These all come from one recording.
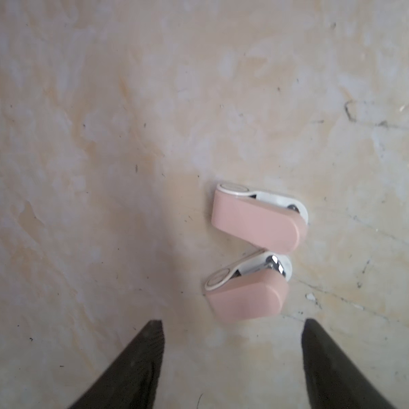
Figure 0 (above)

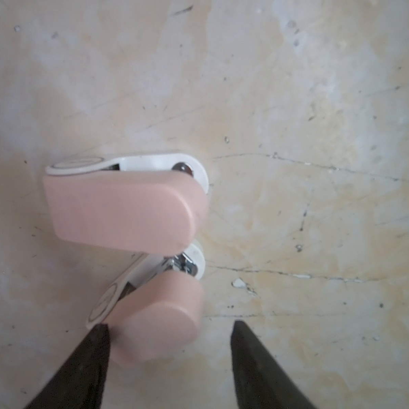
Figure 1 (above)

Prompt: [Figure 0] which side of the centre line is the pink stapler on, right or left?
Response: right

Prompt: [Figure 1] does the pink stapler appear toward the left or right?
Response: left

